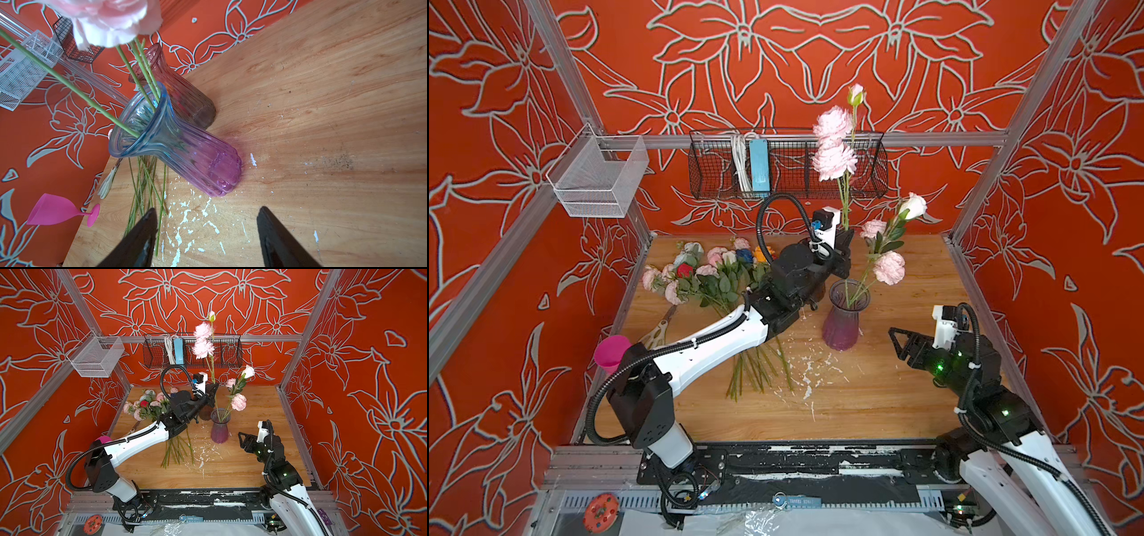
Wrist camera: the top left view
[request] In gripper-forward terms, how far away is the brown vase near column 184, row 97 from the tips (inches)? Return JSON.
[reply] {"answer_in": 11.6}
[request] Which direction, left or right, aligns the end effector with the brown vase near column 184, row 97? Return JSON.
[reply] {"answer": "left"}
